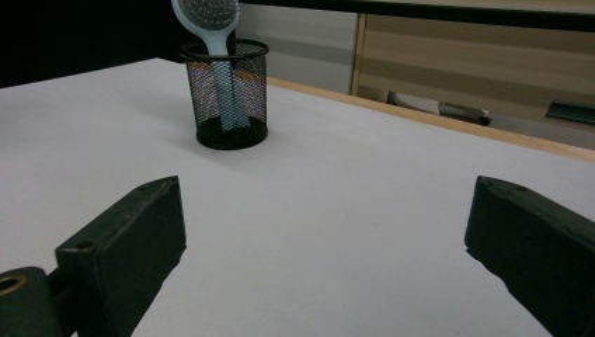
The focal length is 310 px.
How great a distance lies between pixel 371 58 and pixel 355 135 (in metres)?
1.22

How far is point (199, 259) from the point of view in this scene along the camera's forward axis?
20.1cm

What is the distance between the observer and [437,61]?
1.29 m

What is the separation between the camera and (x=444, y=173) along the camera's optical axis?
299mm

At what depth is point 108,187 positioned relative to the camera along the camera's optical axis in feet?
0.87

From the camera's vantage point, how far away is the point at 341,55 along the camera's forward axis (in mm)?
1481

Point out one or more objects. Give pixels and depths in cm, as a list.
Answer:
- cup (226,104): 30.3 cm
- brush (208,21): 31.1 cm

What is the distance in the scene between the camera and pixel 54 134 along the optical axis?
0.35 meters

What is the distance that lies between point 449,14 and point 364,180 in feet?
2.93

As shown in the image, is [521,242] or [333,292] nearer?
[521,242]

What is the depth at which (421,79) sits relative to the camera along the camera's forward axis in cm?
136.1

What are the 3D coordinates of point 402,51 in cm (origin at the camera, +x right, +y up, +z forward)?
(46.8, 52.0, 135.3)

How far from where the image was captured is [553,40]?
1.05 metres

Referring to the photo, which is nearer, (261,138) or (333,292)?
(333,292)

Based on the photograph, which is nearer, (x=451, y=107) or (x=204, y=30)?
(x=204, y=30)

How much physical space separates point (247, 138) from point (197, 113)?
0.193ft

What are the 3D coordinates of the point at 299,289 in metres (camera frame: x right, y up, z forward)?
(0.002, -0.073, 0.184)

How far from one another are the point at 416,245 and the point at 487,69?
4.165 ft
